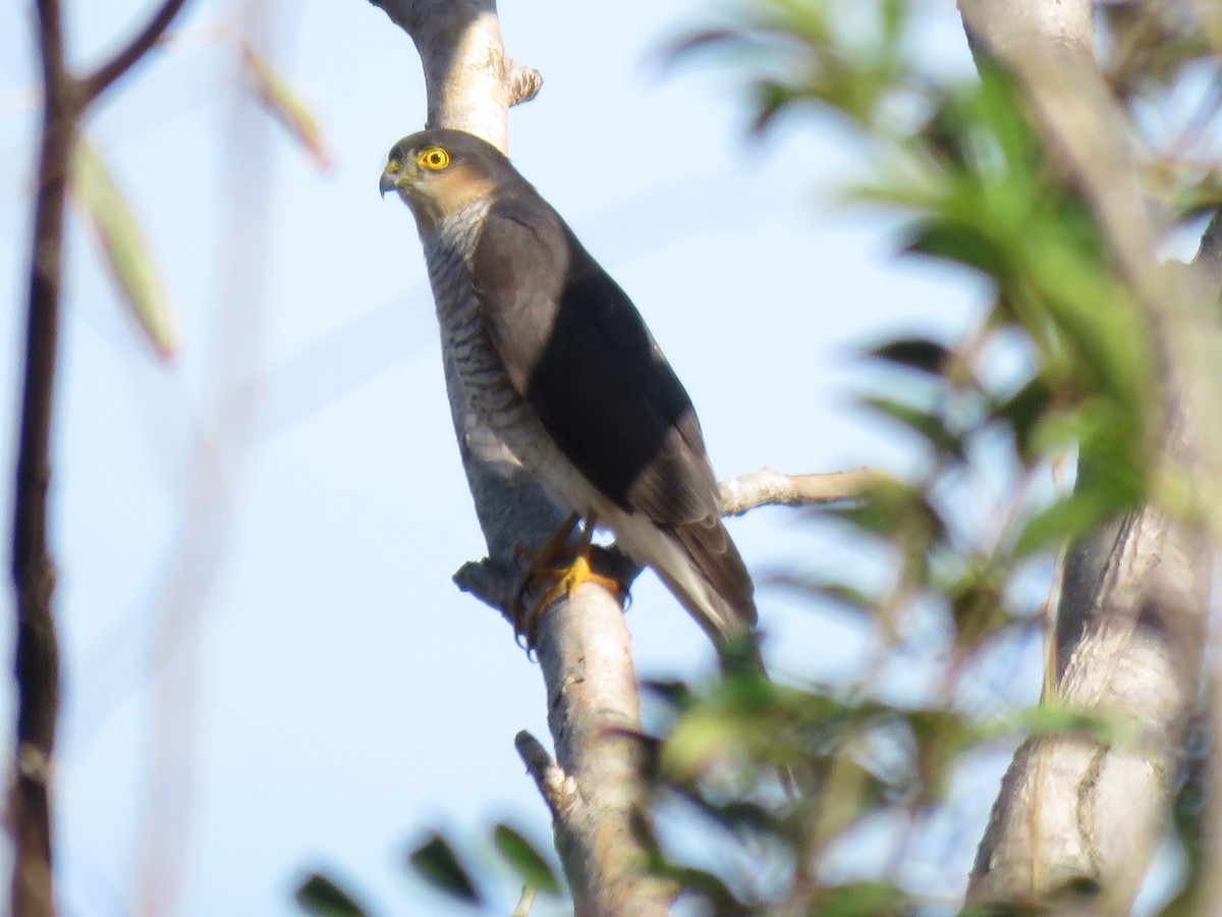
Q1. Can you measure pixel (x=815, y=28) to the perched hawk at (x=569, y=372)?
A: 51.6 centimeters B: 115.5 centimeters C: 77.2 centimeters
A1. A: 51.6 centimeters

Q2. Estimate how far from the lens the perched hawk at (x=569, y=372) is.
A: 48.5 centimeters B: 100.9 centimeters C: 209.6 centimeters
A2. B: 100.9 centimeters

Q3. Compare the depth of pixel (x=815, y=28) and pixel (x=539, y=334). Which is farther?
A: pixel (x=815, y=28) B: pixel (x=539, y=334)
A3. B: pixel (x=539, y=334)

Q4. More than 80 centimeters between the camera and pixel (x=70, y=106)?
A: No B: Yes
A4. A: No

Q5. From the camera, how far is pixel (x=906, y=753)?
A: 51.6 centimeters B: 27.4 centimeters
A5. A: 51.6 centimeters

